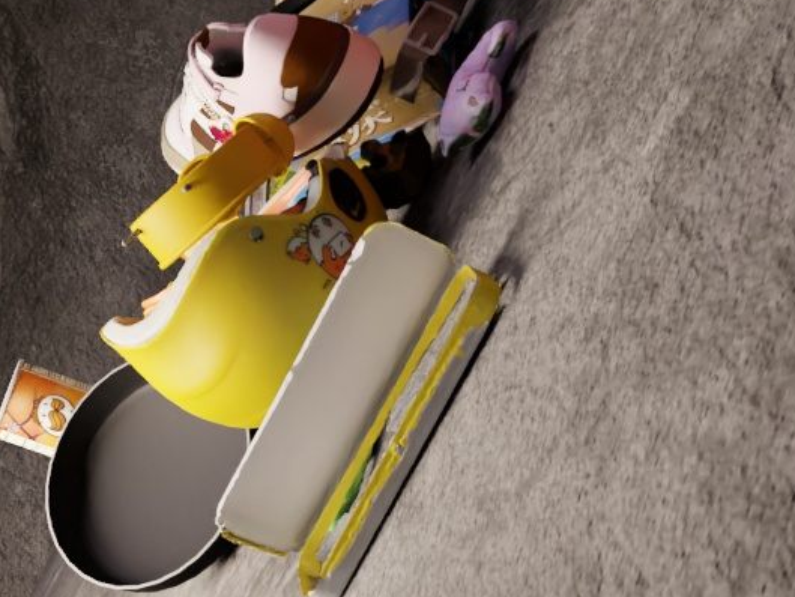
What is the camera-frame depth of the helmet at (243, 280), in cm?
99.5
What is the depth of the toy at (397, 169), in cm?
105.5
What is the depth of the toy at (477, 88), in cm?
96.5
